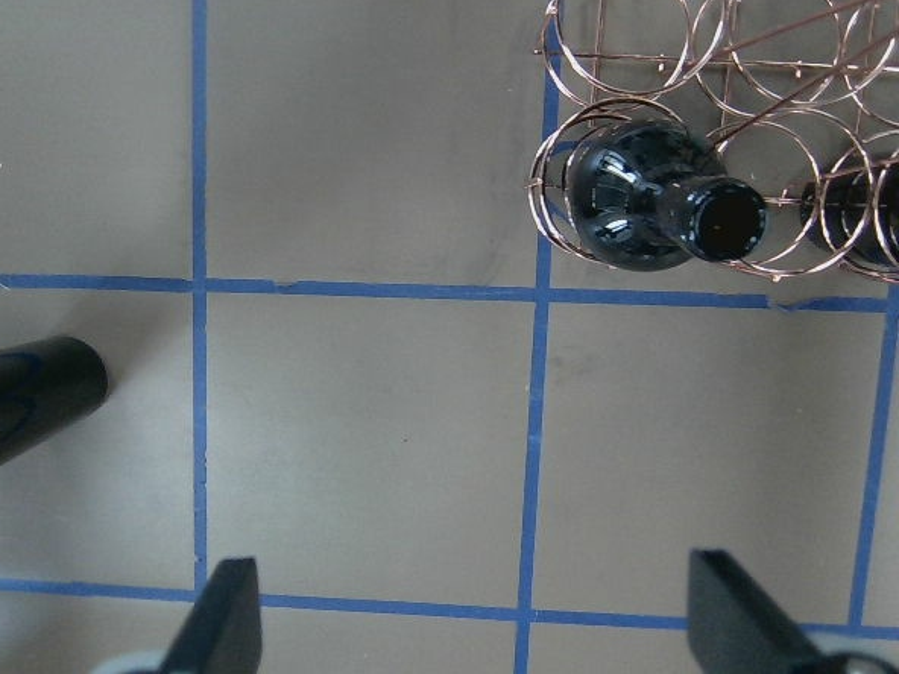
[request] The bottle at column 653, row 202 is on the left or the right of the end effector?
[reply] Looks like right.
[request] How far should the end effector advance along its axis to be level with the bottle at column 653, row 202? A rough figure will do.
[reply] 13 centimetres in the pointing direction.
